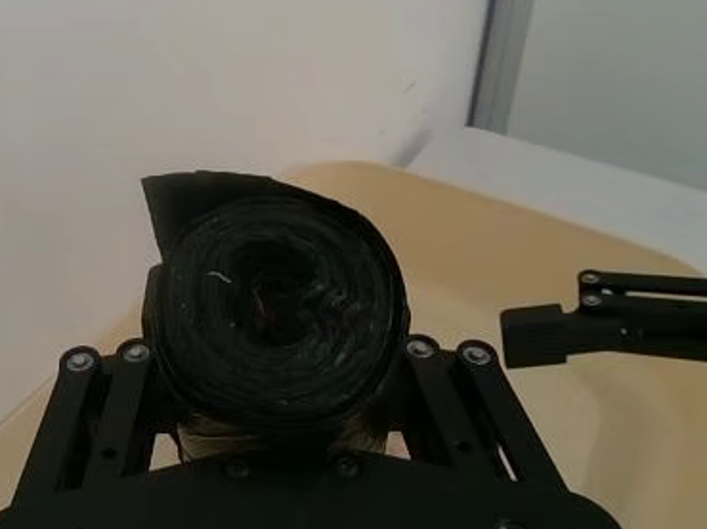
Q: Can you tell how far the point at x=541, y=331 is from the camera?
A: 22.8 centimetres
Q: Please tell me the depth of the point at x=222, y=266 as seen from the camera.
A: 14.3 centimetres
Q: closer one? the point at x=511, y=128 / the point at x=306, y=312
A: the point at x=306, y=312
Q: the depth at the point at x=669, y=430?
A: 38.5 centimetres
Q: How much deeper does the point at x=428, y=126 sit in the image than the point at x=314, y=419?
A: 51.9 centimetres
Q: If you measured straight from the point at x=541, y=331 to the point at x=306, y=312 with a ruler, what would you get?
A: 10.6 centimetres
